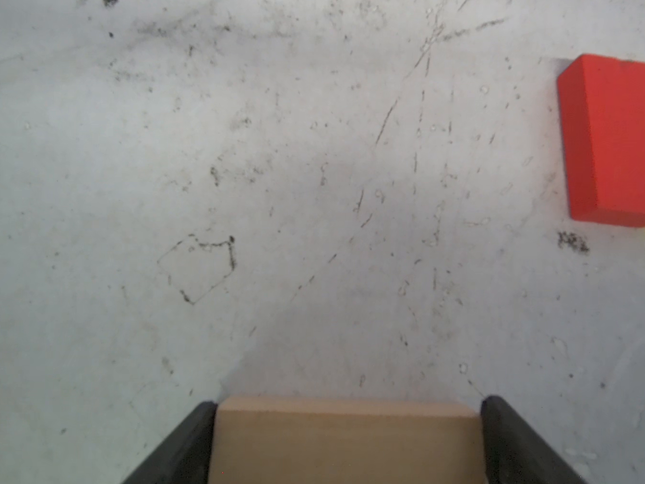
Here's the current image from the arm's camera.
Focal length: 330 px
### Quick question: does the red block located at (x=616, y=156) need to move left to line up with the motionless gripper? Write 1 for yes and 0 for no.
1

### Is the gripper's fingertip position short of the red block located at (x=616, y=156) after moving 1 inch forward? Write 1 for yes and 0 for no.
1

